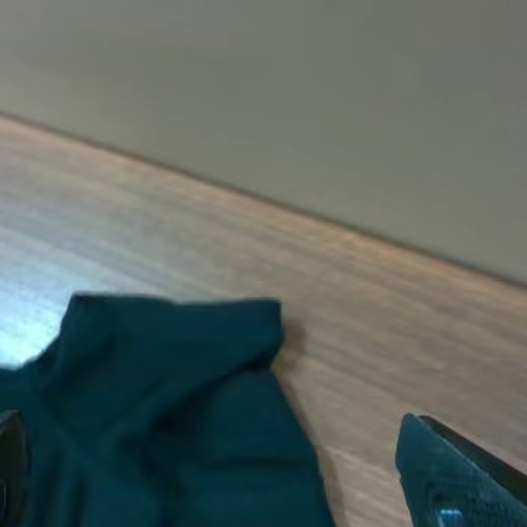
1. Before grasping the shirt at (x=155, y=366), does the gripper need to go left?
yes
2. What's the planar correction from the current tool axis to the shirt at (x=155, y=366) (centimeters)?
4.3 to the left, 10.7 down
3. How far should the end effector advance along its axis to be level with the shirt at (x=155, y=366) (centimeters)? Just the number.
16.5
